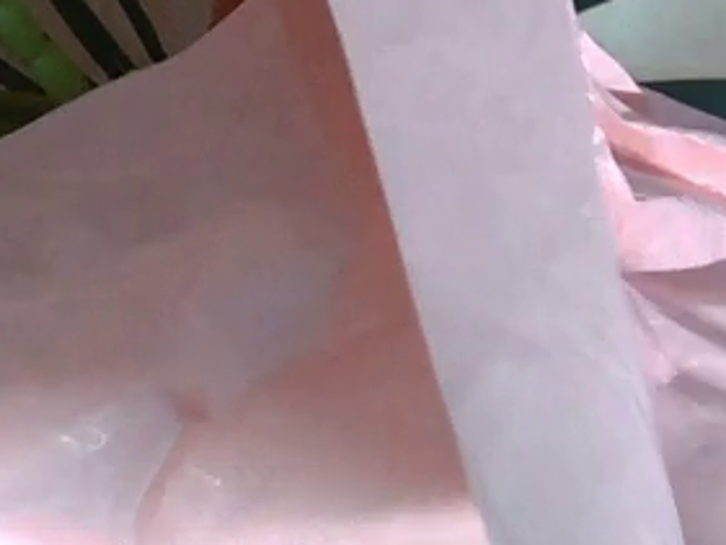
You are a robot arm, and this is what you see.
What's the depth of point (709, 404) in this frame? About 25.3 cm.
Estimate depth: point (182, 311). About 16.0 cm.
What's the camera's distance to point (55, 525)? About 16.0 cm.
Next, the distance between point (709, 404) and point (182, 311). About 14.5 cm.
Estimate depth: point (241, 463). About 16.8 cm.
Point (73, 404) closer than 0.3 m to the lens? Yes.
